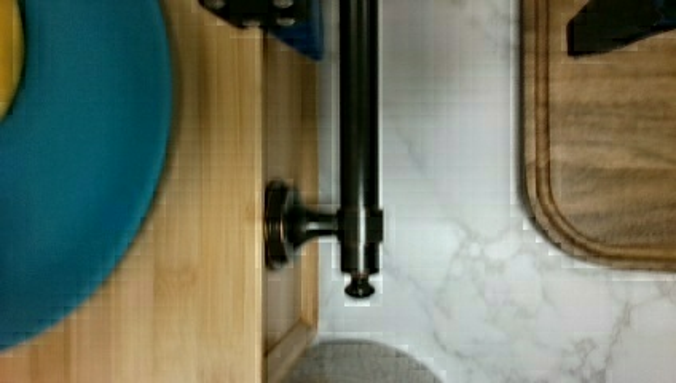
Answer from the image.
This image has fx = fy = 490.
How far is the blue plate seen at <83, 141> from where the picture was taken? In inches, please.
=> Around 9.1 inches
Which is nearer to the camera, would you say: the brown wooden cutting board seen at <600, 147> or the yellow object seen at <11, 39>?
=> The yellow object
